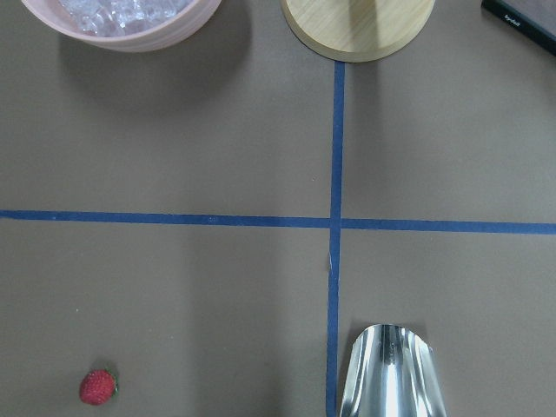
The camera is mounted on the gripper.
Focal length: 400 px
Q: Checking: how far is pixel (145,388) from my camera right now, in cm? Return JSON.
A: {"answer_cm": 40.0}
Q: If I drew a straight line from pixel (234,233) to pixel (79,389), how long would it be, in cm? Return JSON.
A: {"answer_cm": 20.9}
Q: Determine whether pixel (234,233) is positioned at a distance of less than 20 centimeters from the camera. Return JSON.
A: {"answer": false}
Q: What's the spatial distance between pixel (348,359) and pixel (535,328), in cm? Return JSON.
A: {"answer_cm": 17.4}
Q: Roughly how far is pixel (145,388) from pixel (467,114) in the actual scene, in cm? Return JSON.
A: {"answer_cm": 41.3}
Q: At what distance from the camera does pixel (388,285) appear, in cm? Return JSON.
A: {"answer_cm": 38.3}
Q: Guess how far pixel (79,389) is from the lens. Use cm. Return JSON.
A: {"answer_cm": 38.3}
